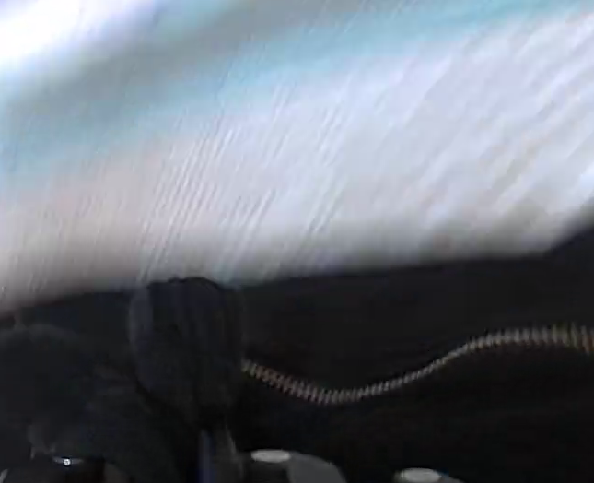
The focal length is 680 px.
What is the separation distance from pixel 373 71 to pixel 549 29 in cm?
11.3

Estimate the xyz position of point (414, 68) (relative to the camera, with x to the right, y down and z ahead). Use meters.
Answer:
(0.072, -0.102, 0.399)

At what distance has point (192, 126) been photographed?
438 mm

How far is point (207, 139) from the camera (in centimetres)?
41.5

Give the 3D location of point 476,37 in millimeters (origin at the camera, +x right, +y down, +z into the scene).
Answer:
(114, -125, 404)

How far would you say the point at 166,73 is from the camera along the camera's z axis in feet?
1.794

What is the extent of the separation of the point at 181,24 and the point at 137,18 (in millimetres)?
126

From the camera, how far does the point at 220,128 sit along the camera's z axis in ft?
1.388

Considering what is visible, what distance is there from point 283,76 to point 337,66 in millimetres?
40

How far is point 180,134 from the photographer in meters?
0.439

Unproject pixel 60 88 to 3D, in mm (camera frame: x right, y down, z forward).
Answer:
(-228, -152, 636)

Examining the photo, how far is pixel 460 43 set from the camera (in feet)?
1.328

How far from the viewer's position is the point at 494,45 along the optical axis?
0.388 meters

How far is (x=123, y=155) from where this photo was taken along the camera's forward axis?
0.442 m

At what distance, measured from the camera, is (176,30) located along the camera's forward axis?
2.124 ft
